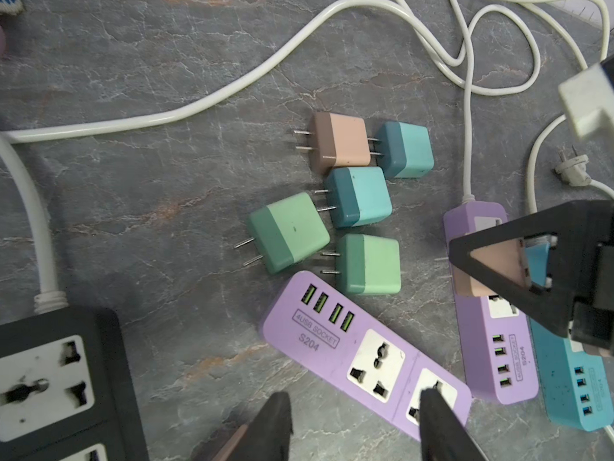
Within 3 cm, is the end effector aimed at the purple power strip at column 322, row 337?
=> no
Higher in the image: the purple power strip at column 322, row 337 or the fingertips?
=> the purple power strip at column 322, row 337
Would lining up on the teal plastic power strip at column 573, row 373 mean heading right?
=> yes
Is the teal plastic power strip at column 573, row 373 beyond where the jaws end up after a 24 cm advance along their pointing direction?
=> no
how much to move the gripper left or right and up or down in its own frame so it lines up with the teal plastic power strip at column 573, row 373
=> 20 cm to the right, 13 cm down
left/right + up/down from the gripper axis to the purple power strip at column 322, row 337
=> 2 cm to the left, 5 cm down
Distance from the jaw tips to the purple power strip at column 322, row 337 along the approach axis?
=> 8 cm
